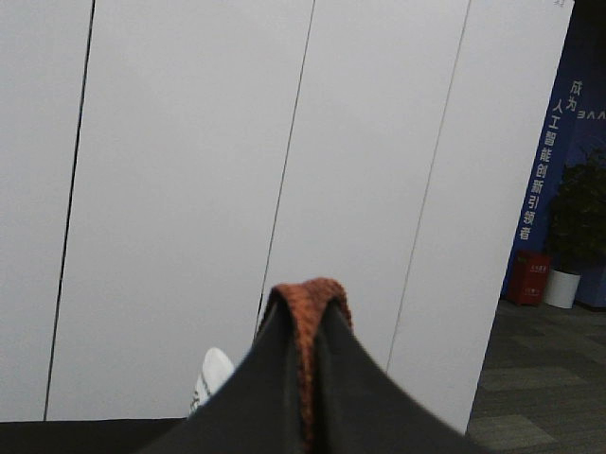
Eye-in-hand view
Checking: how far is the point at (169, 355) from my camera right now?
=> roughly 1.003 meters
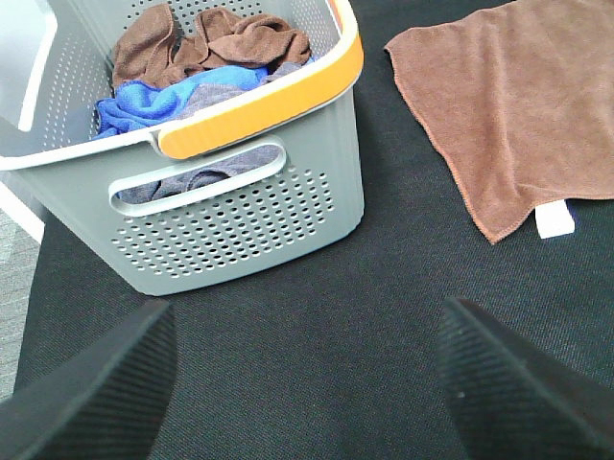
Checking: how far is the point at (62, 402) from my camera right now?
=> roughly 0.074 meters
